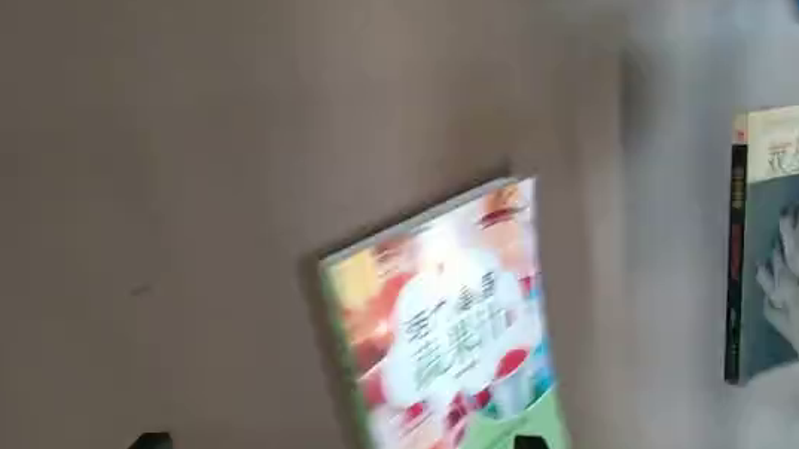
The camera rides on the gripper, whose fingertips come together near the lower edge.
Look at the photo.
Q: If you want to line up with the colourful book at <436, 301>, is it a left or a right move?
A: right
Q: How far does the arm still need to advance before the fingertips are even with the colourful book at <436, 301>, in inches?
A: 8.9 in
